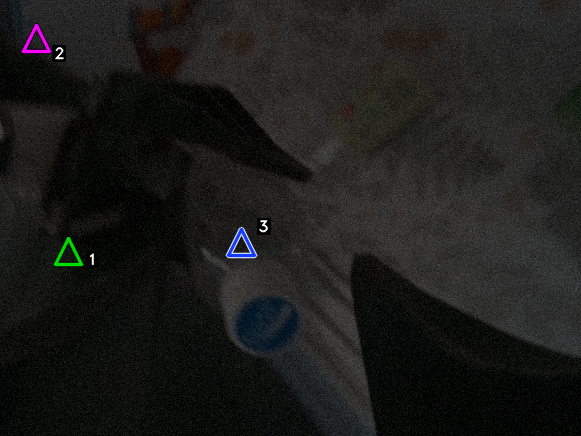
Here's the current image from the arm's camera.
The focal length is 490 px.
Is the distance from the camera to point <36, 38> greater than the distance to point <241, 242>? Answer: yes
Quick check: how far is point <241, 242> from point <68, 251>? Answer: 0.088 m
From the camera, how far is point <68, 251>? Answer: 0.228 m
